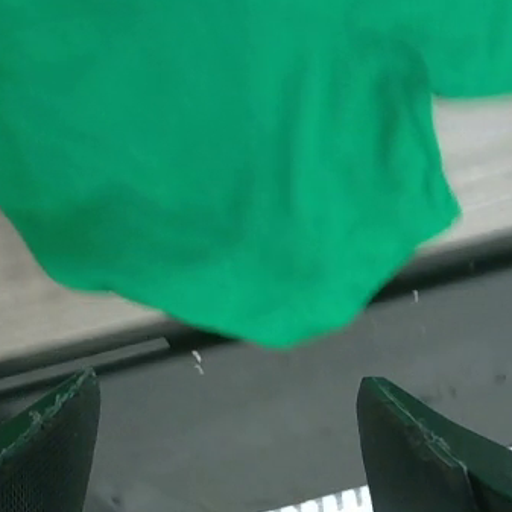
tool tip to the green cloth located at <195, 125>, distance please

Roughly 12.8cm.

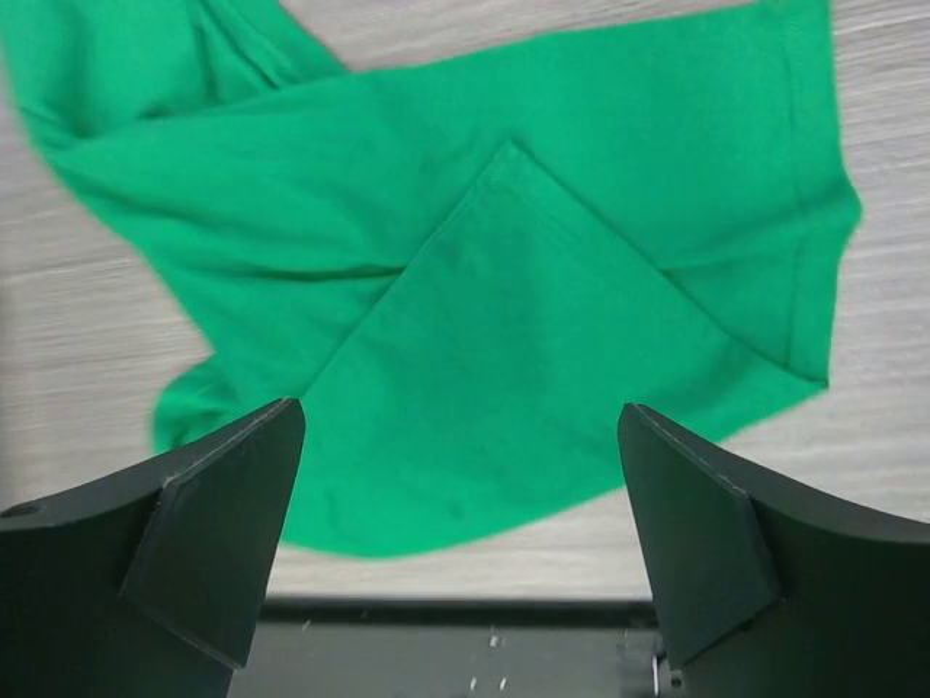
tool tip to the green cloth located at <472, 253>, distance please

Roughly 16.6cm.

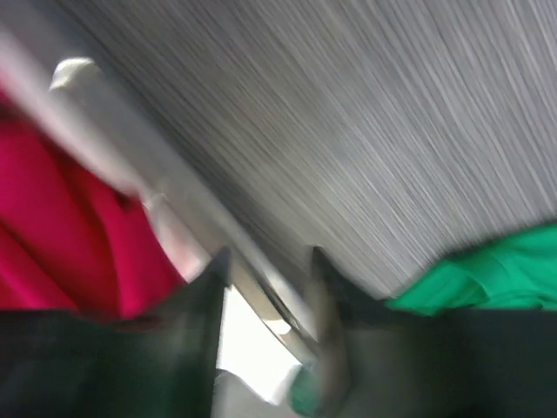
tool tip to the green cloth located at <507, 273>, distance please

Roughly 18.1cm.

